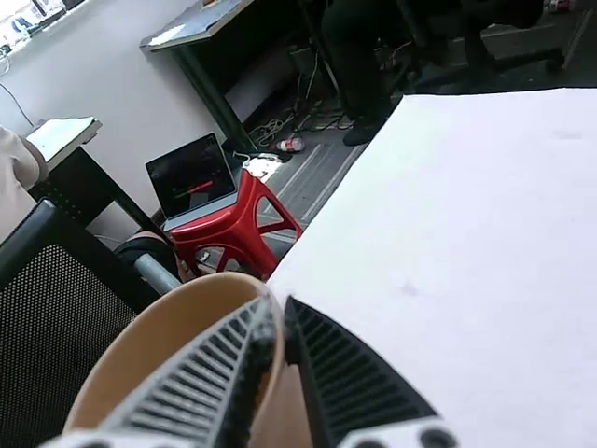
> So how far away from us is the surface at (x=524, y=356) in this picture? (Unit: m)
about 0.284 meters
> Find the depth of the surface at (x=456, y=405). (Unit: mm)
about 281 millimeters
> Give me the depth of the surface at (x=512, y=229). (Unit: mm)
about 343 millimeters
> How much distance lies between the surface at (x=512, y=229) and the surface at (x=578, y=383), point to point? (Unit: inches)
about 4.9 inches
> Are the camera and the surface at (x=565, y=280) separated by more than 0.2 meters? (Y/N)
Y
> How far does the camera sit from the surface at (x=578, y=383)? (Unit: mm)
about 264 millimeters
